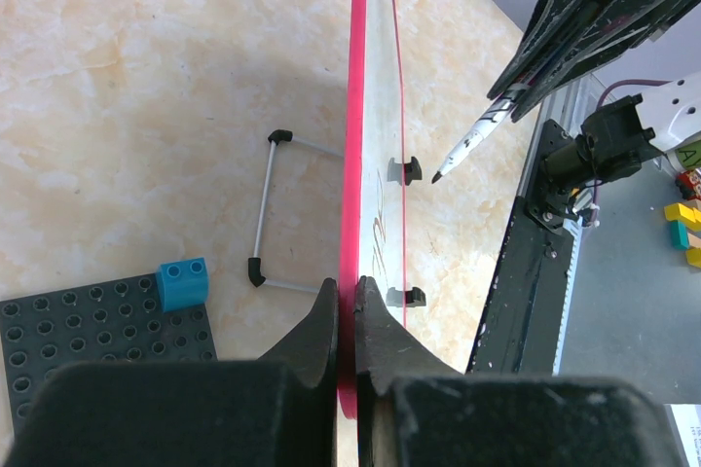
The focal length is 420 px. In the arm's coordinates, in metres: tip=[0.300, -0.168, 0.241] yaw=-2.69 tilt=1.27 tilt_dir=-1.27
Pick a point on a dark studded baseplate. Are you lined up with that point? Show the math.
Dark studded baseplate: pixel (101, 321)
Spot straight below the gripper: (227, 346)
Error right in the picture ≈ -0.091 m
Error up in the picture ≈ 0.011 m
Picture right, in the arm's axes = (cos(yaw), sin(yaw)) = (cos(-2.69), sin(-2.69)) = (-0.900, -0.436)
Picture up, in the arm's axes = (-sin(yaw), cos(yaw)) = (0.436, -0.900)
Move = error right · picture right + error up · picture up = -0.091 · (-0.900, -0.436) + 0.011 · (0.436, -0.900) = (0.087, 0.030) m
Goal = tip + move = (0.300, -0.168) + (0.087, 0.030) = (0.387, -0.138) m
Length of the move = √(0.087² + 0.030²) = 0.092 m
Lined up (within 0.02 m)? 0.092 ≥ 0.02, so no
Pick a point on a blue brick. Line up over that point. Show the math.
Blue brick: pixel (181, 276)
Spot straight below the gripper: (227, 346)
Error right in the picture ≈ -0.045 m
Error up in the picture ≈ 0.042 m
Picture right, in the arm's axes = (cos(yaw), sin(yaw)) = (cos(-2.69), sin(-2.69)) = (-0.900, -0.436)
Picture up, in the arm's axes = (-sin(yaw), cos(yaw)) = (0.436, -0.900)
Move = error right · picture right + error up · picture up = -0.045 · (-0.900, -0.436) + 0.042 · (0.436, -0.900) = (0.059, -0.018) m
Goal = tip + move = (0.300, -0.168) + (0.059, -0.018) = (0.359, -0.186) m
Length of the move = √(0.059² + (-0.018)²) = 0.062 m
Lined up to begin with (within 0.02 m)? 0.062 ≥ 0.02, so no
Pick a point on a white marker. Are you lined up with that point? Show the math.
White marker: pixel (497, 114)
Spot straight below the gripper: (227, 346)
Error right in the picture ≈ 0.085 m
Error up in the picture ≈ 0.102 m
Picture right, in the arm's axes = (cos(yaw), sin(yaw)) = (cos(-2.69), sin(-2.69)) = (-0.900, -0.436)
Picture up, in the arm's axes = (-sin(yaw), cos(yaw)) = (0.436, -0.900)
Move = error right · picture right + error up · picture up = 0.085 · (-0.900, -0.436) + 0.102 · (0.436, -0.900) = (-0.032, -0.129) m
Goal = tip + move = (0.300, -0.168) + (-0.032, -0.129) = (0.268, -0.297) m
Length of the move = √((-0.032)² + (-0.129)²) = 0.133 m
Lined up (within 0.02 m)? 0.133 ≥ 0.02, so no
